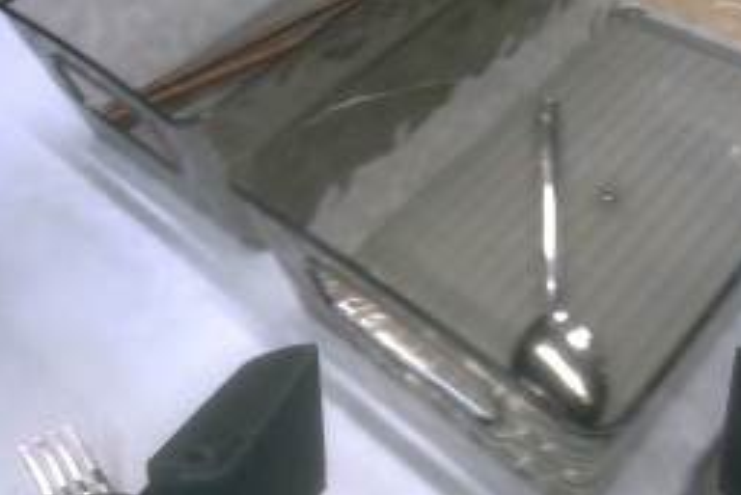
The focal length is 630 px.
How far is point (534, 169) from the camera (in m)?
0.30
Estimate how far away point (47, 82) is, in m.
0.37
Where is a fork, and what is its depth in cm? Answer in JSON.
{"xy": [62, 467], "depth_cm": 24.6}
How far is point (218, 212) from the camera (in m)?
0.28
